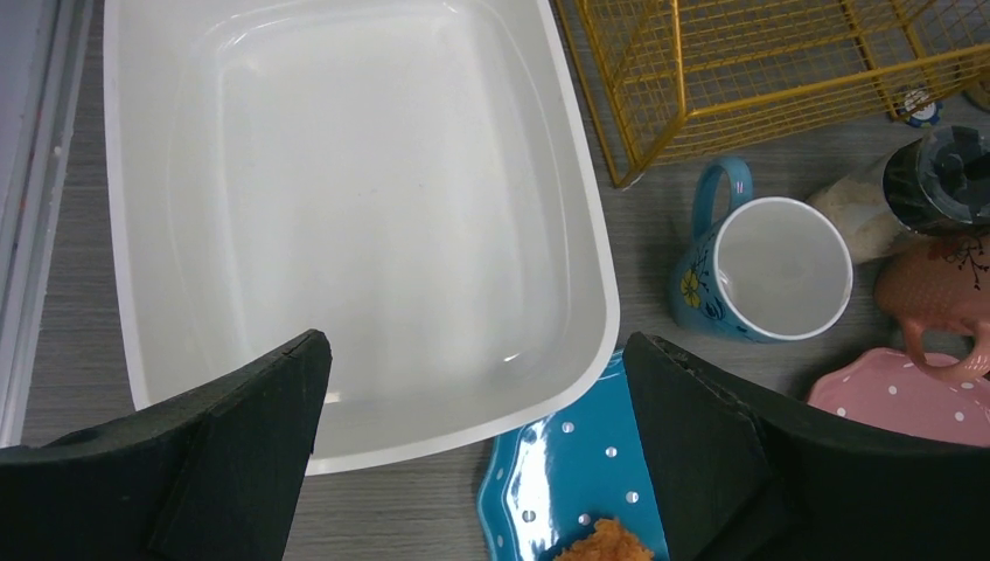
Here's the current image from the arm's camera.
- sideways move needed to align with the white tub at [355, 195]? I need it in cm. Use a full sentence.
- The lateral shift required before the jaws line up with the white tub at [355, 195] is 10.0 centimetres to the left.
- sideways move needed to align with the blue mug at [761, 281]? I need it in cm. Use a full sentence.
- The lateral shift required before the jaws line up with the blue mug at [761, 281] is 18.6 centimetres to the right.
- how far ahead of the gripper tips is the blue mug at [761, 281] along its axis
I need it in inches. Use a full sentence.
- The fingertips would draw even with the blue mug at [761, 281] after a forward move of 5.4 inches.
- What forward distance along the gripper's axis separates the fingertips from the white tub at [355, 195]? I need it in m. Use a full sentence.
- The gripper's remaining advance to be level with the white tub at [355, 195] is 0.209 metres.
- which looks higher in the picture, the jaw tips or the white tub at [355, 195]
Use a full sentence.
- In the picture, the white tub at [355, 195] appears higher than the jaw tips.
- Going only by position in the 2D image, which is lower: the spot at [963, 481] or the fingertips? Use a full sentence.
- The spot at [963, 481] is lower in the 2D image.
